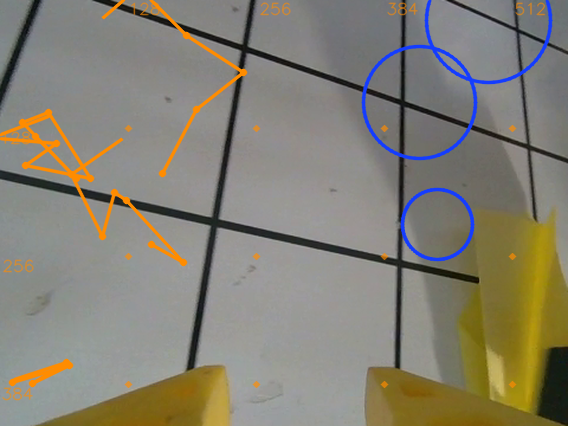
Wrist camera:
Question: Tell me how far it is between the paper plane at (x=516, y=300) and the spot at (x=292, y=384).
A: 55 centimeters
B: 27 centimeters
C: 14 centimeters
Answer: C

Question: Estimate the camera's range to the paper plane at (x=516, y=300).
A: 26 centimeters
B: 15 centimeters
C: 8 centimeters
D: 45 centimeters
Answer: A

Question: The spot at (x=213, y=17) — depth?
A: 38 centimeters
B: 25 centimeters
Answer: B

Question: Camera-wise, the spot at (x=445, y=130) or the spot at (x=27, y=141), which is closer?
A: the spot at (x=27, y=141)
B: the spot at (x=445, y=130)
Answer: A

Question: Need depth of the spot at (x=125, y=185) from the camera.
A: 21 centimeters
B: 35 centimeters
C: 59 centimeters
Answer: A

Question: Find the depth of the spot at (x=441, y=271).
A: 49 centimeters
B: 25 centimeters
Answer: B

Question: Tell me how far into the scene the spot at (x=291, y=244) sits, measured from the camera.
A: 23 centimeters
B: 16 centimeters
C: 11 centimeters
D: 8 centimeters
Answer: A

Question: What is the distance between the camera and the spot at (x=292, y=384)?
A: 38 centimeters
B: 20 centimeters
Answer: B

